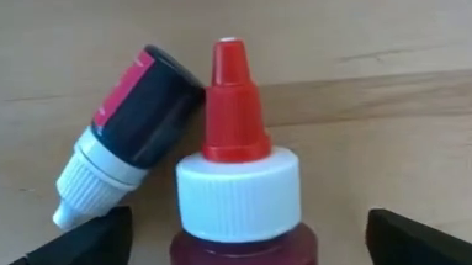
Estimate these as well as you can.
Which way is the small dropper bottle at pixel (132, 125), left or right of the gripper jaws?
Easy: left.

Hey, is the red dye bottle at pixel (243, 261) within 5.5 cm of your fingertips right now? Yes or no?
Yes.

